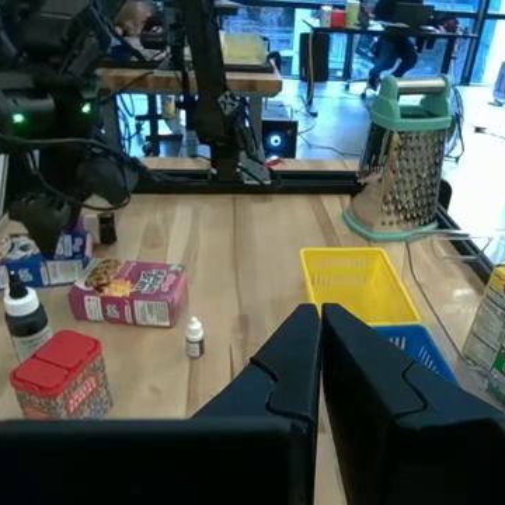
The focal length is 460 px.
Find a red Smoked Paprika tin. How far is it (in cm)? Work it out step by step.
Location: (58, 380)
Opposite edges: (10, 378), (105, 373)
Size in pixels = √((105 − 10)² + (378 − 373)²) = 95 px
Real size ≈ 7.5 cm
Distance = focal length × real size ÷ size in pixels = 460 × 7.5 ÷ 95 = 36.3 cm
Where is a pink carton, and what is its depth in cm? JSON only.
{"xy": [126, 292], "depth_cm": 51.6}
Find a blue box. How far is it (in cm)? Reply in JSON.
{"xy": [11, 253], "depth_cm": 55.1}
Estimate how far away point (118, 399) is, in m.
0.44
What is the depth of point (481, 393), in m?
0.47
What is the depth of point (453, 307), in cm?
59.9
